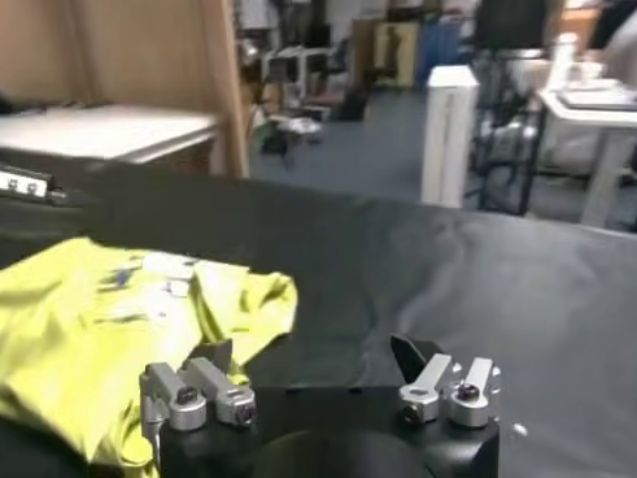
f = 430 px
Seen from the camera, which is farther off, point (575, 231) or point (524, 330)?
point (575, 231)

Can you estimate how far point (590, 360) is from point (575, 231), in inches?
9.0 inches

Depth order question: does point (544, 389) come after point (601, 309) going away from the camera?
no

camera to point (590, 360) distance pls
I need it in inches.
13.2 inches

what is distance of point (610, 405) to the camera
I need it in inches.
11.8 inches

I want to know how far point (457, 312) is from the camera. I need it in inches.
14.2 inches

